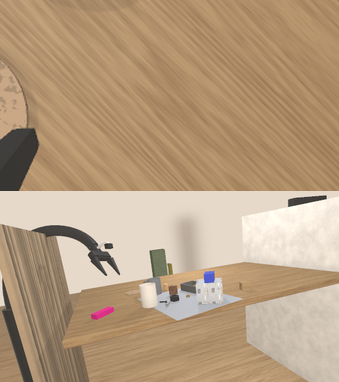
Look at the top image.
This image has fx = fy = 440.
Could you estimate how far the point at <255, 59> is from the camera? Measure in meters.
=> 0.257
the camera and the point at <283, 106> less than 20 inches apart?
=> yes
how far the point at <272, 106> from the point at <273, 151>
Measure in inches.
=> 1.0
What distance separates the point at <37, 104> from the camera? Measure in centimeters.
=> 24.9
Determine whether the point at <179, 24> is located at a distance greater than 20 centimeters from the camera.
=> yes
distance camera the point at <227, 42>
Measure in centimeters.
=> 25.8
